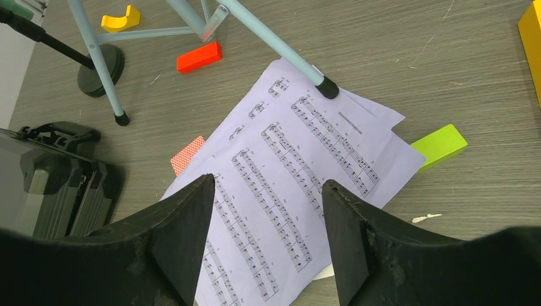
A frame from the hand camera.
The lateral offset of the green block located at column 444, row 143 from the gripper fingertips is 16.4 cm to the right.
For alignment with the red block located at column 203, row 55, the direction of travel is left.
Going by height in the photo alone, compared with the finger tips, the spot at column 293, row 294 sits lower.
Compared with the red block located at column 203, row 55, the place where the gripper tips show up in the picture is lower.
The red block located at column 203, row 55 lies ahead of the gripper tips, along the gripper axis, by 30.4 cm.
